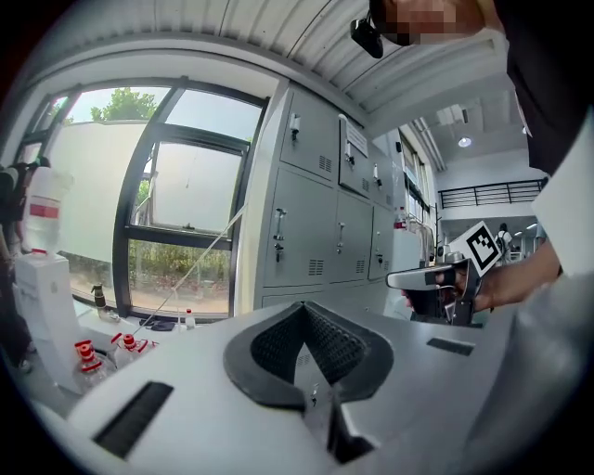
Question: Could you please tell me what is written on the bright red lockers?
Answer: The lockers are actually grey, not bright red, and I can't make out any writing on them.

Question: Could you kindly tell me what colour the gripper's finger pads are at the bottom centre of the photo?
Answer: The gripper's finger pads are black.

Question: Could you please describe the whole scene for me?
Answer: This is a fisheye view of a bright indoor space, with large dark-framed windows on the left and a bank of grey metal lockers in the middle. A gripper's jaws are in the foreground, and on the right a person is holding a device with a black-and-white square marker attached. A water dispenser and some clear bottles with red tops are on the left.

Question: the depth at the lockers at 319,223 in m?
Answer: 0.563 metres

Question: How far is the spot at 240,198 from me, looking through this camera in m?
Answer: 1.068 metres

